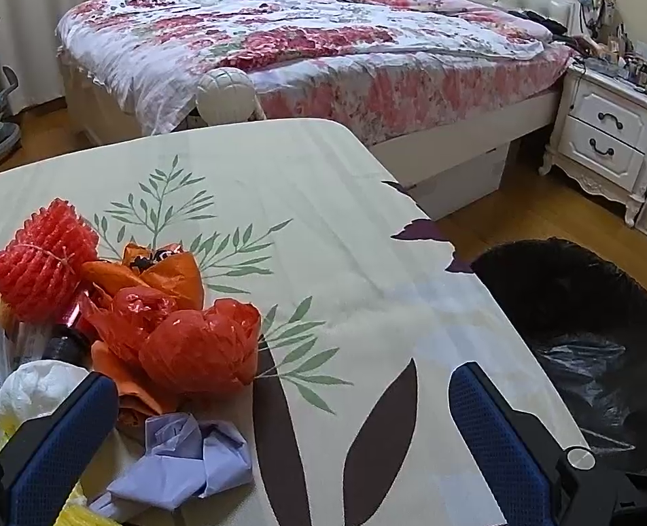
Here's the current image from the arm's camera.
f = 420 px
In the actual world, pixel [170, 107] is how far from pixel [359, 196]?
around 45 cm
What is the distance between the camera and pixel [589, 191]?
around 161 cm
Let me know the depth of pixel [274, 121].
around 43 cm
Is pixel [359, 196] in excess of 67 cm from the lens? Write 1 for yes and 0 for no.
0
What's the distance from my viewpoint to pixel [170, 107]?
around 62 cm
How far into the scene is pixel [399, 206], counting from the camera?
around 32 cm
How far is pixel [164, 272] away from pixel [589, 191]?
around 195 cm
